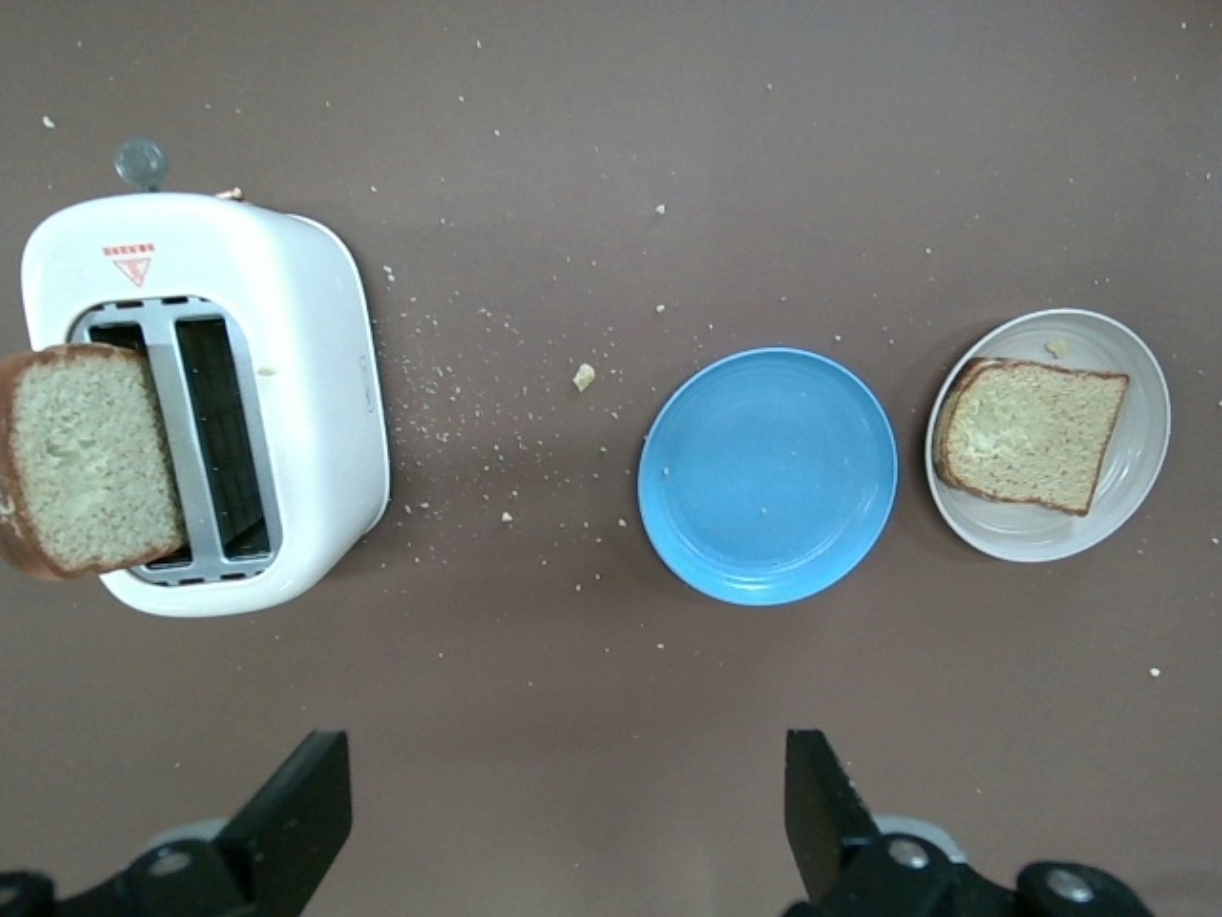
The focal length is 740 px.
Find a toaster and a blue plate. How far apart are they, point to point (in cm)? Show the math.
Toaster: at (239, 297), depth: about 36.6 cm
Blue plate: at (766, 486), depth: about 57.3 cm
Difference in the image plane: about 31.9 cm
Depth difference = 57.3 - 36.6 = 20.7 cm
Distance = sqrt(difference in the image plane^2 + depth difference^2) = sqrt(31.9^2 + 20.7^2) = 38.0 cm
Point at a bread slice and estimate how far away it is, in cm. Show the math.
Pixel: (86, 478)
Edges: (57, 346), (97, 571)
Apparent size = sqrt((97 - 57)^2 + (571 - 346)^2) = 229 px
Actual size: about 10.3 cm
Distance = focal length * actual size / apparent size = 740 * 10.3 / 229 = 33.3 cm
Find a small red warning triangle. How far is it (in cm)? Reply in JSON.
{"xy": [134, 268], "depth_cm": 35.8}
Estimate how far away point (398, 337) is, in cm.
53.2
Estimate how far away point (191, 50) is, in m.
0.484
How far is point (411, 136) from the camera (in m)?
0.505
